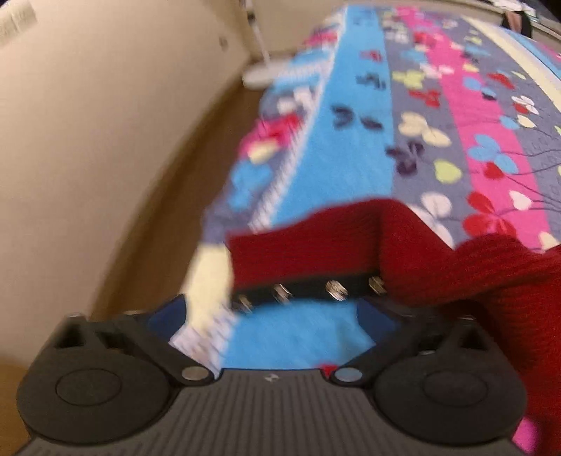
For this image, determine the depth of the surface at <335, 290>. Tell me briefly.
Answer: The surface at <335, 290> sits 19.8cm from the camera.
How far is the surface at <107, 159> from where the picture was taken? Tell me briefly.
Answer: The surface at <107, 159> has a depth from the camera of 84.2cm.
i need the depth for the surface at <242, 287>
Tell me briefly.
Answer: In camera coordinates, the surface at <242, 287> has a depth of 21.3cm.
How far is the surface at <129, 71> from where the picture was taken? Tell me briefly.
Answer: In this image, the depth of the surface at <129, 71> is roughly 81.0cm.
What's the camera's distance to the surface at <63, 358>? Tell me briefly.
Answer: In this image, the depth of the surface at <63, 358> is roughly 5.0cm.
